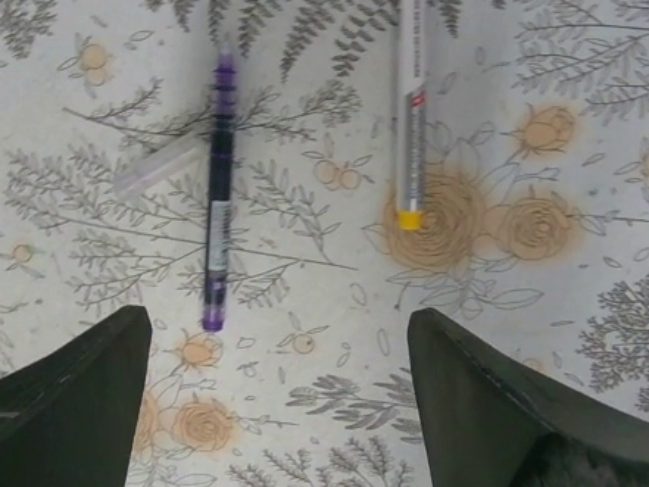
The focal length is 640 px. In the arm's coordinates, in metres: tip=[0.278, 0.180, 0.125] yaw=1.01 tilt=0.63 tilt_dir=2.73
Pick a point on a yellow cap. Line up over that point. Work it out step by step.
Yellow cap: pixel (406, 218)
Where the gripper would land: (314, 213)
Offset right in the image ≈ 0.037 m
Offset up in the image ≈ 0.001 m
Image right, in the arm's axes = (cos(yaw), sin(yaw)) = (cos(1.01), sin(1.01)) = (0.532, 0.847)
Image up, in the arm's axes = (-sin(yaw), cos(yaw)) = (-0.847, 0.532)
Move = offset right * image right + offset up * image up = 0.037 * (0.532, 0.847) + 0.001 * (-0.847, 0.532) = (0.019, 0.032) m
Target = tip + move = (0.278, 0.180) + (0.019, 0.032) = (0.297, 0.212) m
Length of the move = sqrt(0.019^2 + 0.032^2) = 0.037 m
Lined up before the move (within 0.02 m)? 0.037 >= 0.02, so no
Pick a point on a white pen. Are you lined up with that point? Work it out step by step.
White pen: pixel (411, 50)
Where the gripper would land: (314, 213)
Offset right in the image ≈ 0.037 m
Offset up in the image ≈ 0.065 m
Image right, in the arm's axes = (cos(yaw), sin(yaw)) = (cos(1.01), sin(1.01)) = (0.532, 0.847)
Image up, in the arm's axes = (-sin(yaw), cos(yaw)) = (-0.847, 0.532)
Move = offset right * image right + offset up * image up = 0.037 * (0.532, 0.847) + 0.065 * (-0.847, 0.532) = (-0.035, 0.066) m
Target = tip + move = (0.278, 0.180) + (-0.035, 0.066) = (0.243, 0.246) m
Length of the move = sqrt((-0.035)^2 + 0.066^2) = 0.075 m
Lined up (within 0.02 m)? 0.075 >= 0.02, so no
